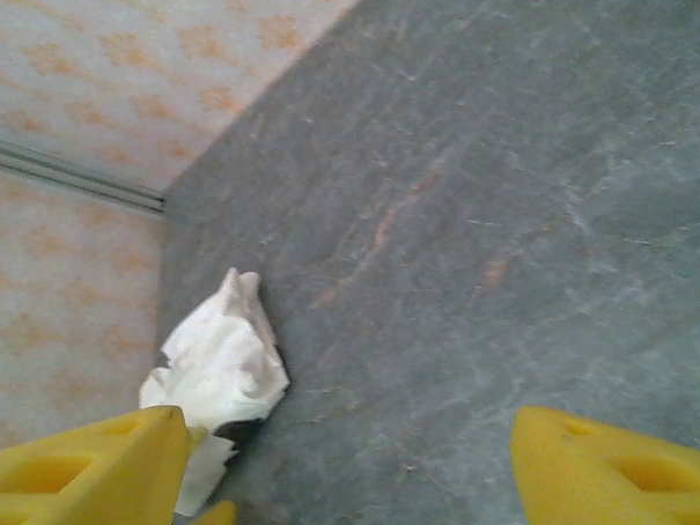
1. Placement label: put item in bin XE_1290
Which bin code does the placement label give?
XE_1290
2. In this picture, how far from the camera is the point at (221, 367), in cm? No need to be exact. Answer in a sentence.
In this image, the depth of the point at (221, 367) is roughly 43 centimeters.
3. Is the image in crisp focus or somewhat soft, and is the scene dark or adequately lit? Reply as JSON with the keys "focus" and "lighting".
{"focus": "somewhat soft", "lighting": "adequately lit"}
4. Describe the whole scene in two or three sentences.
A crumpled white item, like tissue or cloth, lies on a grey, veined surface near the left edge of the view. Beside the surface is a pale backdrop with an orange flower-like pattern and a grey strip running across it. Two yellow gripper fingers show at the bottom corners.
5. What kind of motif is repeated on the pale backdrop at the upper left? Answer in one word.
Floral
